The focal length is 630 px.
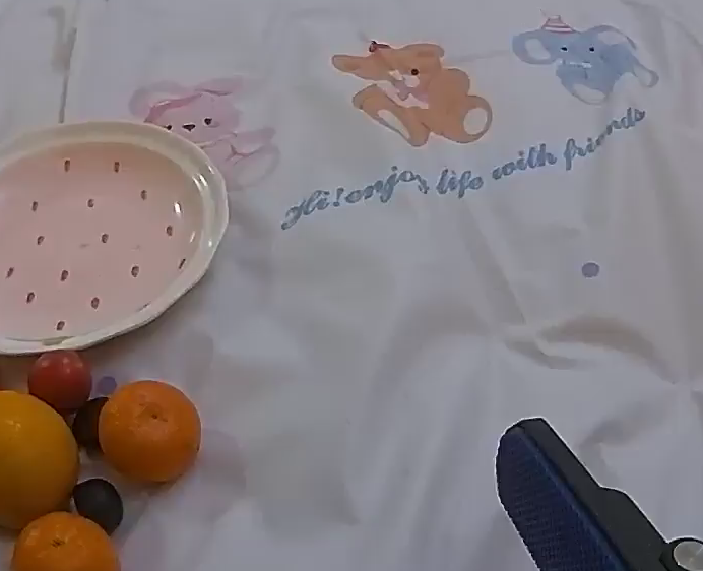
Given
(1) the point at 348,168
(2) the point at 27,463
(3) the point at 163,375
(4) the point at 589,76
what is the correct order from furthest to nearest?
1. (4) the point at 589,76
2. (1) the point at 348,168
3. (3) the point at 163,375
4. (2) the point at 27,463

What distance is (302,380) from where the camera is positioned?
285 millimetres

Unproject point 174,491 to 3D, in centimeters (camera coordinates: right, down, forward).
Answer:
(-7.4, 9.0, 25.2)

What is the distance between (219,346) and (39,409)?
0.314 feet

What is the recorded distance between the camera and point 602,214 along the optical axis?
1.165ft

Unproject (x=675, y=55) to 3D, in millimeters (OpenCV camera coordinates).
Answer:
(282, -185, 455)

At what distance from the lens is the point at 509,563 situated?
22.1 centimetres

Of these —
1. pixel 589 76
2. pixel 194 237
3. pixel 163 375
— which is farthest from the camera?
pixel 589 76

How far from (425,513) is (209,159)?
0.27 meters

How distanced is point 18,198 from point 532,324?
1.089ft

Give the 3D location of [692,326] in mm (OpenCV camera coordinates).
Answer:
(184, 24, 300)

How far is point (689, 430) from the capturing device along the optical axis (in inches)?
10.31

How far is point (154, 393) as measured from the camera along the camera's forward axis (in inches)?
10.14

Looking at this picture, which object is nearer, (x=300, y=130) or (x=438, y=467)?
(x=438, y=467)

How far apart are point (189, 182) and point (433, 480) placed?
238 millimetres

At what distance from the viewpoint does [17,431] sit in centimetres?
22.7

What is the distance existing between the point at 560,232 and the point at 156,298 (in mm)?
231

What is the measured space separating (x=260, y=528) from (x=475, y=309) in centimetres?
15.8

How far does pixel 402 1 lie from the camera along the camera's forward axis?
544mm

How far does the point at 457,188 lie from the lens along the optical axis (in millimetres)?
384

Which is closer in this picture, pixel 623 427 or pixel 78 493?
pixel 78 493

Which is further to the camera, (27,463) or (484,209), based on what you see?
(484,209)

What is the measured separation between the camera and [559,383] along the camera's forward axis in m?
0.29
